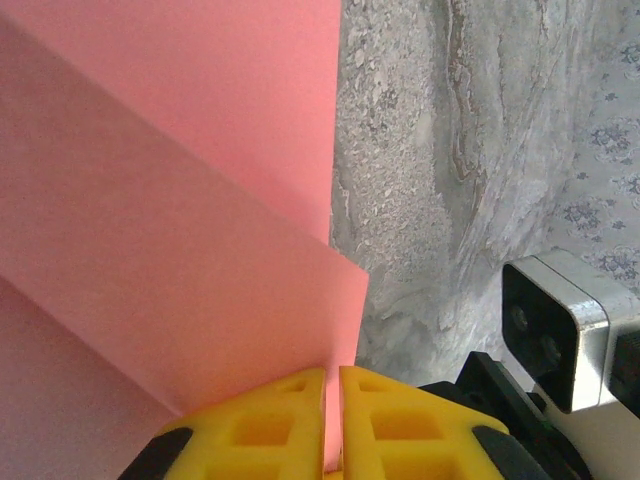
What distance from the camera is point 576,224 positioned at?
575 mm

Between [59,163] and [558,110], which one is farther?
[558,110]

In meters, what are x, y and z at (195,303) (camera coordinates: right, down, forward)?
(-0.024, 0.011, 0.071)

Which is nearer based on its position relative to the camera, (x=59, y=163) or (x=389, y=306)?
(x=59, y=163)

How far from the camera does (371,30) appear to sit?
95mm

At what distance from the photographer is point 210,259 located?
0.073 m

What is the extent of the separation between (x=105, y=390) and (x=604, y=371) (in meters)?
0.131

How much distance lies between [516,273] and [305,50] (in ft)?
0.359

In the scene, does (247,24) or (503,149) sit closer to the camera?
(247,24)

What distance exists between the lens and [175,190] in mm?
67

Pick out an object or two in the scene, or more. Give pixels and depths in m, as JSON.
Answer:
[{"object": "marbled table", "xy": [440, 180], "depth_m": 0.162}, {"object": "paper", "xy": [170, 220], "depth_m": 0.067}]

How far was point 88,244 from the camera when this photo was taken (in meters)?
0.059

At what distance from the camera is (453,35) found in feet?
0.430

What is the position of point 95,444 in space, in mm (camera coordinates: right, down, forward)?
(-39, 34, 66)

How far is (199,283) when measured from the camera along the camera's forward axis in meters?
0.072

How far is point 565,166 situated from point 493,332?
0.222 metres

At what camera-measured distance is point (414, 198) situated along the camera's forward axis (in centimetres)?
14.7
